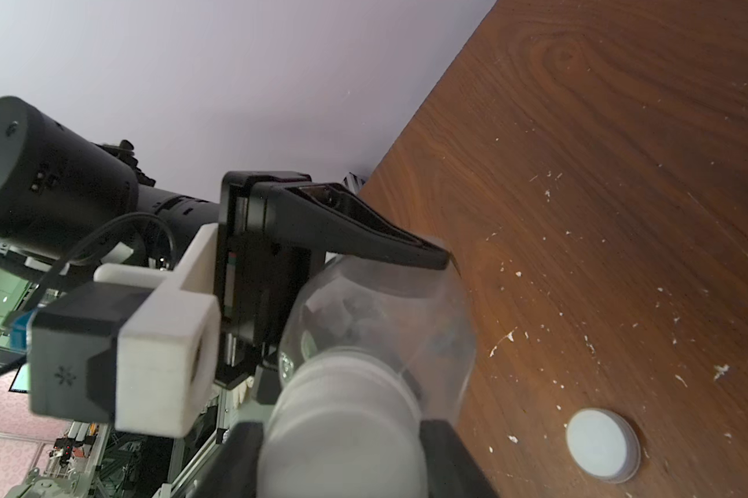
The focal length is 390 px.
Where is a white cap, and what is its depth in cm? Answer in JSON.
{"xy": [342, 490], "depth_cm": 7.5}
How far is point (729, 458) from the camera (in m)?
0.207
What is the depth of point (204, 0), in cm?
51.1
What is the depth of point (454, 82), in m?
0.541
